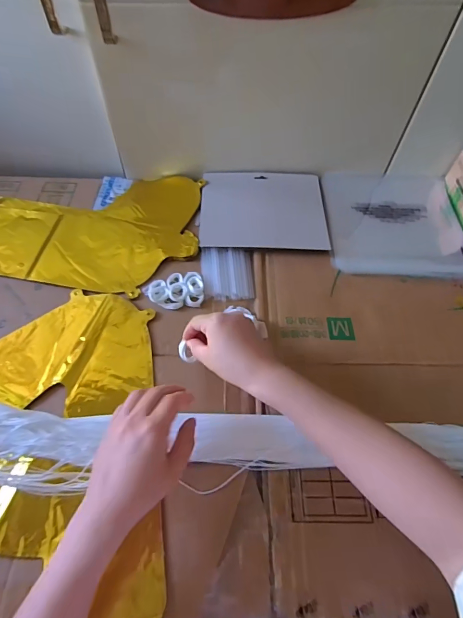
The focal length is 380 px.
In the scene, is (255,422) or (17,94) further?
(17,94)

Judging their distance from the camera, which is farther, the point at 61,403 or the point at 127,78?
the point at 127,78

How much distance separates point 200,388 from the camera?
18.15 inches

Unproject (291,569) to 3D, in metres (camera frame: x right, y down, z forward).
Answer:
(0.058, 0.250, 0.393)

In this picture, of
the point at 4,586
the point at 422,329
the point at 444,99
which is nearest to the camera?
the point at 4,586

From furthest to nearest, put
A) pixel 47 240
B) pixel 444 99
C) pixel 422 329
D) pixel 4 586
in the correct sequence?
pixel 444 99 > pixel 47 240 > pixel 422 329 > pixel 4 586

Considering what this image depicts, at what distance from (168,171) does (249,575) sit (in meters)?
0.578

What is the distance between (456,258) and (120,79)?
0.616m

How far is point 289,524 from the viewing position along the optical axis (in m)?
0.409

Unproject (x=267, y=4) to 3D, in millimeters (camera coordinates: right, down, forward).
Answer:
(45, -376, 431)

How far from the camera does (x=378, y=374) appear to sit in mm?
475

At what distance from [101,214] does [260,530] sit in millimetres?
485

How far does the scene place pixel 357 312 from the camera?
1.715 feet

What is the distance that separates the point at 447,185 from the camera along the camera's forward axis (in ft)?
2.118

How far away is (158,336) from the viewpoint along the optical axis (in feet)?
1.625

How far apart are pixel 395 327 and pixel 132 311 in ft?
1.148

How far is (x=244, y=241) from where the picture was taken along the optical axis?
0.569m

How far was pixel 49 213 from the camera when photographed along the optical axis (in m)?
0.594

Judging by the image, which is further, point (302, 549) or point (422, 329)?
point (422, 329)

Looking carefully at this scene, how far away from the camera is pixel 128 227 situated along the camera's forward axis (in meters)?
0.577

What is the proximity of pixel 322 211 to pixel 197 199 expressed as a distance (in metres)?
0.205

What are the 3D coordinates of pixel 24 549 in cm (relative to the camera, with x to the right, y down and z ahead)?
(-20.1, 23.0, 38.6)

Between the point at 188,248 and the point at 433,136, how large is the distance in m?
0.564
